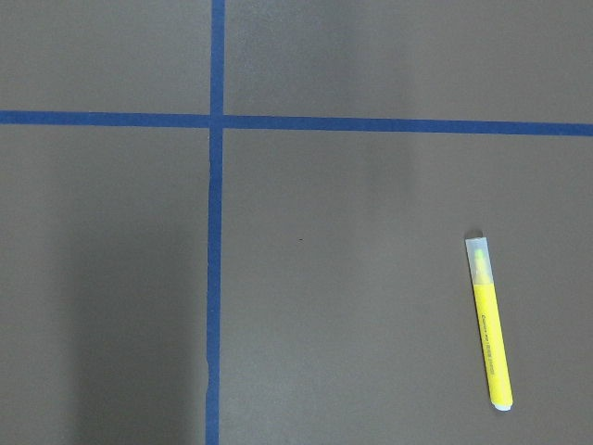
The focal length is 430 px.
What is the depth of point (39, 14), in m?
0.321
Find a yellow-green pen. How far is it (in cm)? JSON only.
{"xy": [490, 320], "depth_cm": 33.6}
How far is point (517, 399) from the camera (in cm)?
34.1
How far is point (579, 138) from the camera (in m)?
0.348
